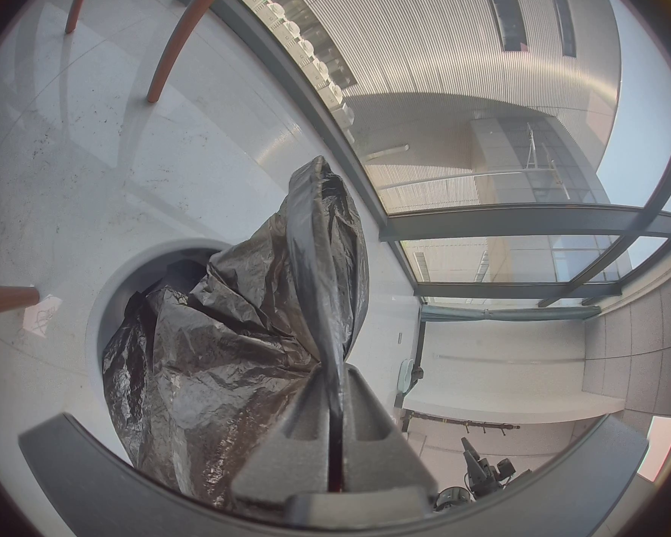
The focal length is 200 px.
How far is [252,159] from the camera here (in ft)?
1.64

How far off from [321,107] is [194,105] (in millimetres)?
501

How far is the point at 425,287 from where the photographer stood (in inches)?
89.99

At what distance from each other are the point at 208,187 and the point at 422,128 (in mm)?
814

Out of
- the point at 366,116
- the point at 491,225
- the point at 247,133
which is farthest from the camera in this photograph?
the point at 491,225

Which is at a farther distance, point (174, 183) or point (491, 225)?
point (491, 225)

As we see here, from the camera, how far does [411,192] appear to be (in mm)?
1039

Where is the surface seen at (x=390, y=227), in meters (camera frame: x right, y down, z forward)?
(0.367, -0.270, 1.267)

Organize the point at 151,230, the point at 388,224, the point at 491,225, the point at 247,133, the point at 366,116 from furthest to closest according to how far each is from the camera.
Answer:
1. the point at 388,224
2. the point at 491,225
3. the point at 366,116
4. the point at 247,133
5. the point at 151,230

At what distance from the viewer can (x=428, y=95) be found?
20.94 inches

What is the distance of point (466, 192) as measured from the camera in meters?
0.93

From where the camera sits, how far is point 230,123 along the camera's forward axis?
1.393 feet

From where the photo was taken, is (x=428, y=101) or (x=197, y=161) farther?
(x=428, y=101)

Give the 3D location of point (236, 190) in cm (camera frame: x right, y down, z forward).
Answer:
(-26.2, -20.5, 46.2)

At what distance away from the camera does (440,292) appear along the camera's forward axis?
219.9 centimetres

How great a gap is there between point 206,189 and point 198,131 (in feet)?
0.50

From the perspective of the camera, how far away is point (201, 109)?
0.34m

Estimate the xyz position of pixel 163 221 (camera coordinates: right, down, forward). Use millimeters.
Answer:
(-344, -93, 308)

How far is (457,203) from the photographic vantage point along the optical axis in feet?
3.40

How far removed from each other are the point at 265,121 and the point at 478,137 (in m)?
0.84

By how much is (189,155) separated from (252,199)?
8.10 inches

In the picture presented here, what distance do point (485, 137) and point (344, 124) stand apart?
24.03 inches

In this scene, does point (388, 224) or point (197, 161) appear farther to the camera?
point (388, 224)
